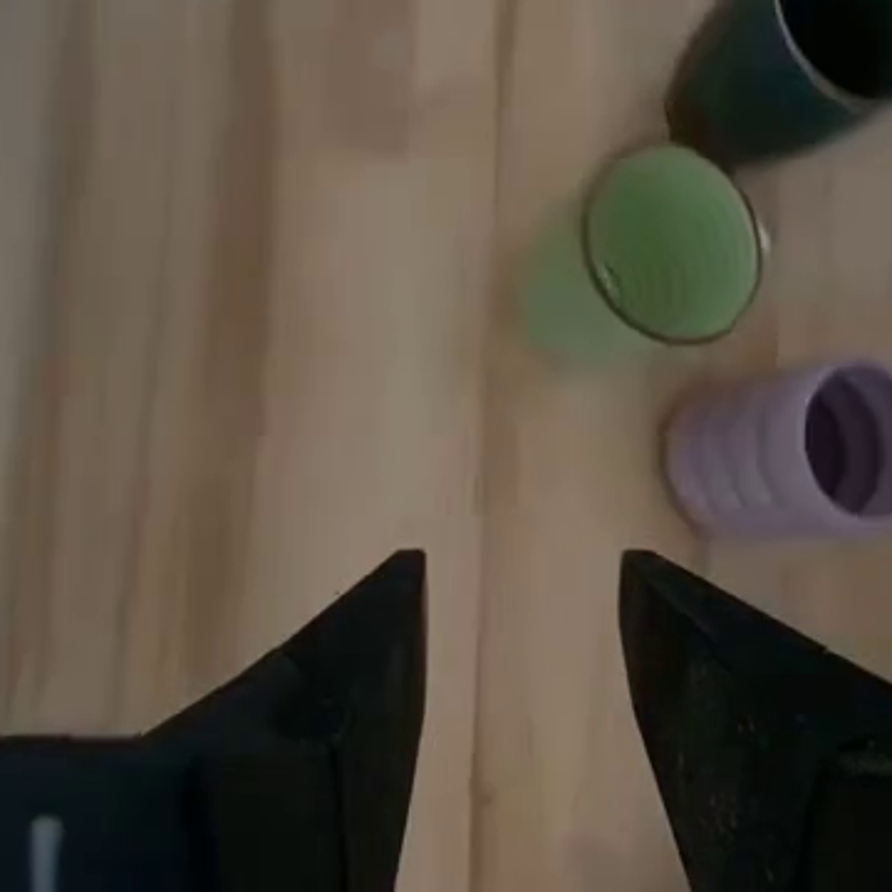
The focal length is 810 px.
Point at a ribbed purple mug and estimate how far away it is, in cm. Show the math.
Pixel: (796, 447)
Endpoints: (805, 367), (805, 533)
Size in the image = 533 − 367 = 166 px
Actual size ≈ 7.7 cm
Distance from the camera = focal length × actual size ÷ size in the image = 810 × 7.7 ÷ 166 = 37.6 cm
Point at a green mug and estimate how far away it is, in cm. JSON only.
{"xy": [796, 65], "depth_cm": 35.6}
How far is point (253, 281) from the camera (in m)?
0.380
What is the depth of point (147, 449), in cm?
35.8
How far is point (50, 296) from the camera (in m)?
0.350
